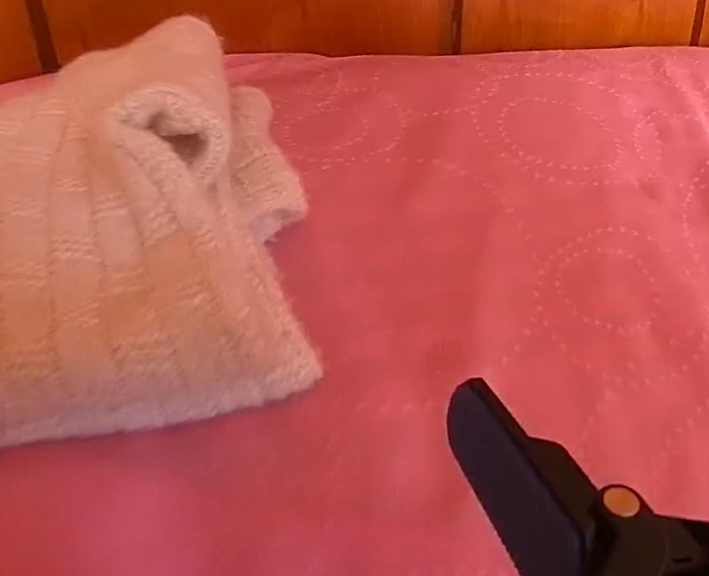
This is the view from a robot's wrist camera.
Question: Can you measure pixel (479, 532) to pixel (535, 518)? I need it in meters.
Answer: 0.104

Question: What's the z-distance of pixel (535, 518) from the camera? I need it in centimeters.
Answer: 8.5

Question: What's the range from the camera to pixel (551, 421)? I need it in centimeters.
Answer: 20.7

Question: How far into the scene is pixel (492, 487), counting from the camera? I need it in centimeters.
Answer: 9.9

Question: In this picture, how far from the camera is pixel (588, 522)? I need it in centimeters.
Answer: 7.7

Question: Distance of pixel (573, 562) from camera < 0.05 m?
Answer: no

